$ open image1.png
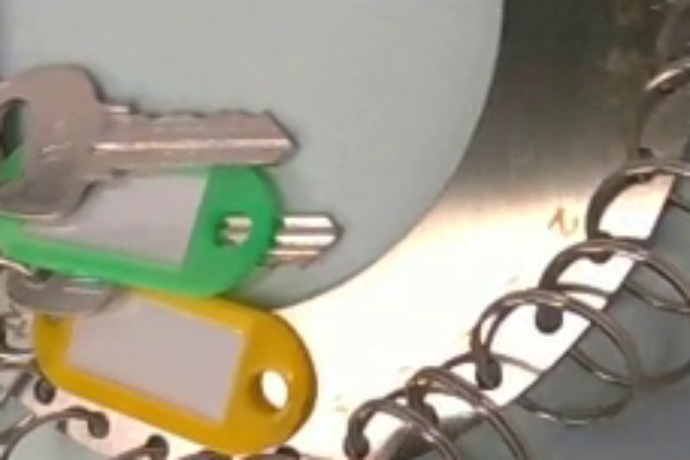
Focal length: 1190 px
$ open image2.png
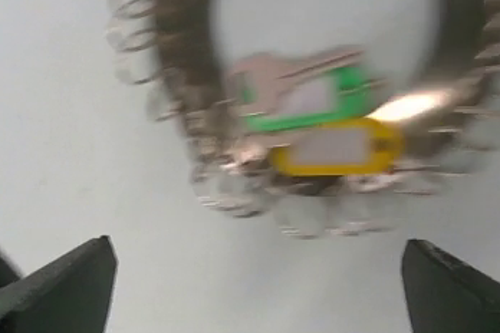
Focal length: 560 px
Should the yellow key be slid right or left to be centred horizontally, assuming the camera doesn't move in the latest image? left
